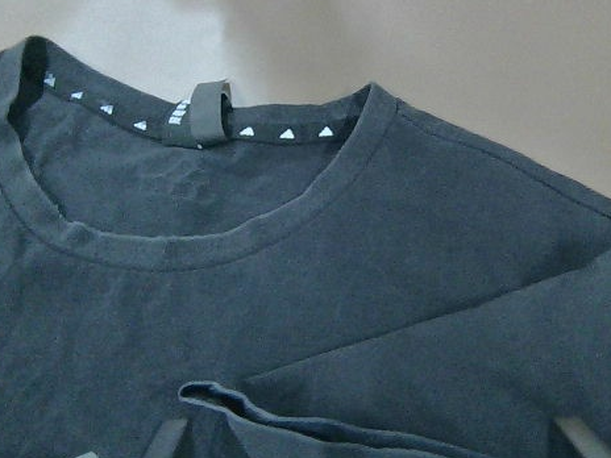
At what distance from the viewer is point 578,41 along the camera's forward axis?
34.0 cm

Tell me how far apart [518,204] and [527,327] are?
6.1 cm

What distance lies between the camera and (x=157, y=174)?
0.975 feet

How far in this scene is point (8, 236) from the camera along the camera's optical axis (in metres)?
0.28

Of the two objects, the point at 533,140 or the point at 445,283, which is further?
the point at 533,140

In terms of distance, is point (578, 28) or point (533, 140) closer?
point (533, 140)

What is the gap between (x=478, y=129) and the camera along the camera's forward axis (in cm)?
31.0

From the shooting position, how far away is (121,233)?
28.0 cm

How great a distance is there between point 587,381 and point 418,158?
0.400ft

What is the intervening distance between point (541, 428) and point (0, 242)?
0.24 m

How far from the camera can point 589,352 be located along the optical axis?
23.4 centimetres

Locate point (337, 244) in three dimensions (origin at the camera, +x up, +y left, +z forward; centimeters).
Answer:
(-0.7, -1.4, 27.1)

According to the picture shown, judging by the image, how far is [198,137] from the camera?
0.985 ft

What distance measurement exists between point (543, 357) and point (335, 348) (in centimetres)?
8.1

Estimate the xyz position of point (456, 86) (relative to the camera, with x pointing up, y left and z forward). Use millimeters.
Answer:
(78, -82, 327)

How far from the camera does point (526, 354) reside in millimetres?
237

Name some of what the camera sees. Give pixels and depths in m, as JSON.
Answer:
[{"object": "folded sleeve", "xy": [425, 400], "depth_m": 0.231}]
